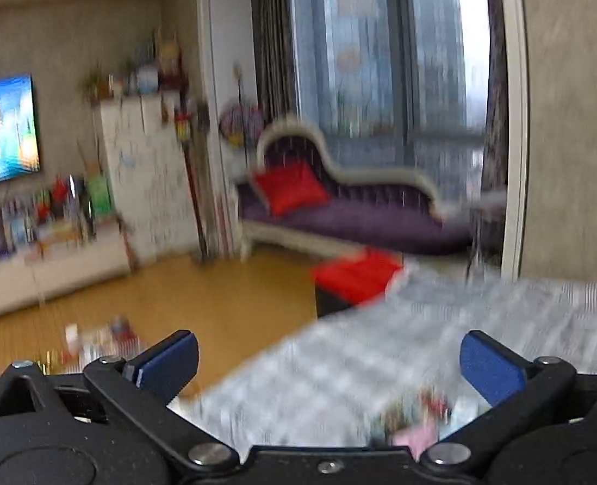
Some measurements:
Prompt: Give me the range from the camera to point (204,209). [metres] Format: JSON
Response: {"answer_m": 3.11}

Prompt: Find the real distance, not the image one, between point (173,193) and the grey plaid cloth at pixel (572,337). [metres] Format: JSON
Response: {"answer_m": 2.83}

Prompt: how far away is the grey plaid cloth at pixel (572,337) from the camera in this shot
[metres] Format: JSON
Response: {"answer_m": 0.87}

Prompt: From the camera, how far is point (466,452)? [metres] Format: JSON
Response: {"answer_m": 0.06}

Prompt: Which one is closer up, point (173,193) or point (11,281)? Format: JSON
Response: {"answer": "point (11,281)"}

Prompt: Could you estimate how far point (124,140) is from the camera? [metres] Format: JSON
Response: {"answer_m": 2.74}

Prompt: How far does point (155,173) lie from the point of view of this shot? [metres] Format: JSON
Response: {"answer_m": 2.94}

